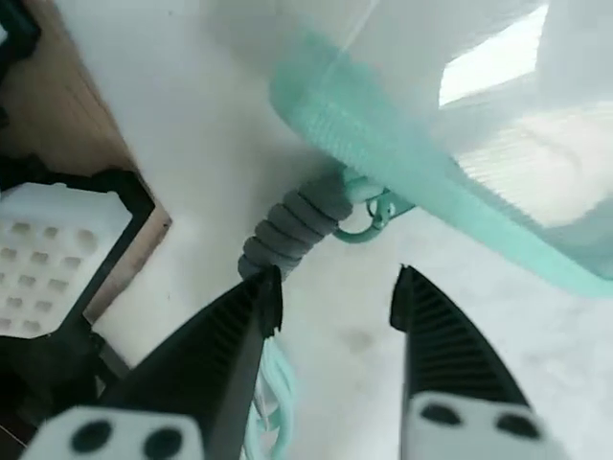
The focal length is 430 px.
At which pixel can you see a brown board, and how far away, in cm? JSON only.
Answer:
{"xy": [56, 143], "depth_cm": 13.0}

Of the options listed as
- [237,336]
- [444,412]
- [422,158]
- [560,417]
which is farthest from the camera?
[560,417]

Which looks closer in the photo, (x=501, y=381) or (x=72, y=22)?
(x=501, y=381)

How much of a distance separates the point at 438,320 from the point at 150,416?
0.223 ft

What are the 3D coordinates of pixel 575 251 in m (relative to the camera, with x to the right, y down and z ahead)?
(0.083, 0.007, 0.140)

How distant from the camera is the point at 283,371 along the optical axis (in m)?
0.17

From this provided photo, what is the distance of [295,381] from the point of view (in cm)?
17.3

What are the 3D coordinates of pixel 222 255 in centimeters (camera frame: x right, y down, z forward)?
(-3.1, 0.8, 14.4)

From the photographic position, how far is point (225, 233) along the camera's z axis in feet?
0.46

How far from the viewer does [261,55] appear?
11.4 cm

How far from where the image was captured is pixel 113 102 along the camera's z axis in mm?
121

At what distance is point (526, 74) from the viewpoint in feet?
0.38

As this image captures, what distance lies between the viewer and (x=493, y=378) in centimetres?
8.9

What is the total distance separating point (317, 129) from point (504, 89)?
5.2cm

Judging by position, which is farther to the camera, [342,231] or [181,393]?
[342,231]

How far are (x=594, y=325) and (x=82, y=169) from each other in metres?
0.18

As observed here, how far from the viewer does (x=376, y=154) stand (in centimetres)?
12.6

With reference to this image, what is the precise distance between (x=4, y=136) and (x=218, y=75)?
0.233 feet
